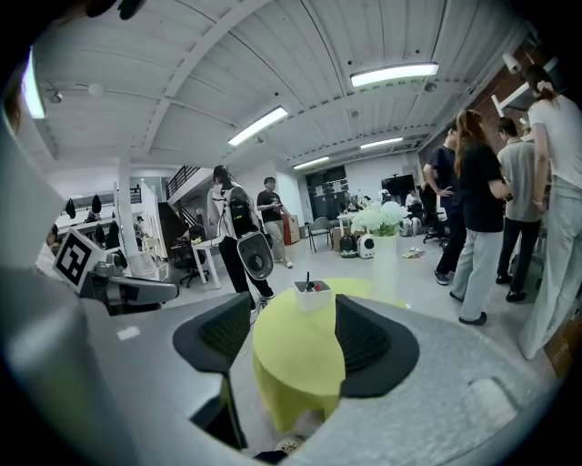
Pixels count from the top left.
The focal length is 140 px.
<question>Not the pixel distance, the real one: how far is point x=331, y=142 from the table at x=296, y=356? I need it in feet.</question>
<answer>Around 14.6 ft.</answer>
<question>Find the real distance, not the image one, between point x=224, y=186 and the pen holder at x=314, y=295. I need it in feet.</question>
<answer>Around 4.0 ft.</answer>
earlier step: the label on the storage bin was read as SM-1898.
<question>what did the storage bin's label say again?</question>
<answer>the storage bin's label said SM-1898.</answer>
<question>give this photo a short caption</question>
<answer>people standing around a busy indoor workspace</answer>
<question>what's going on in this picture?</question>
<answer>a gripper faces a small round table with a white container on it, while several people stand around a bright room with a white ceiling.</answer>
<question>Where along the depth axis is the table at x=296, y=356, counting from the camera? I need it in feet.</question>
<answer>Around 0.8 ft.</answer>
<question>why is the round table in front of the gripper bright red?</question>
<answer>it's not red, it's yellow-green</answer>
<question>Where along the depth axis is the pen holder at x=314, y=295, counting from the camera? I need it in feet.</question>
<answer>Around 1.3 ft.</answer>
